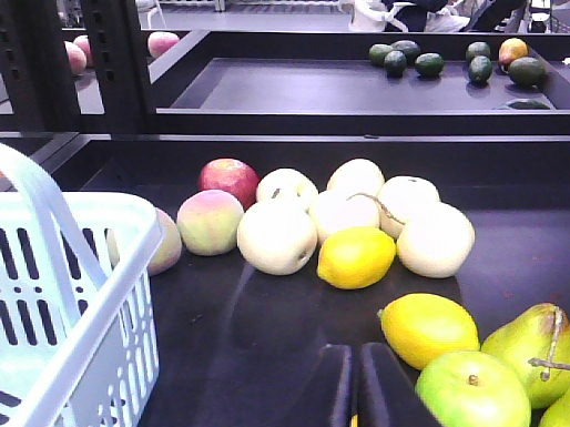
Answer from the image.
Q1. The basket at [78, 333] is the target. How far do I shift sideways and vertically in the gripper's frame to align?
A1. left by 5.4 inches, down by 2.7 inches

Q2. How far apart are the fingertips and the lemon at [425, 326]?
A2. 13.3 inches

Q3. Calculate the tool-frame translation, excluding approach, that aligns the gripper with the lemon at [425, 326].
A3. right by 2.5 inches, down by 5.9 inches

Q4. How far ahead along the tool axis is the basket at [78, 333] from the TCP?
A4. 5.8 inches

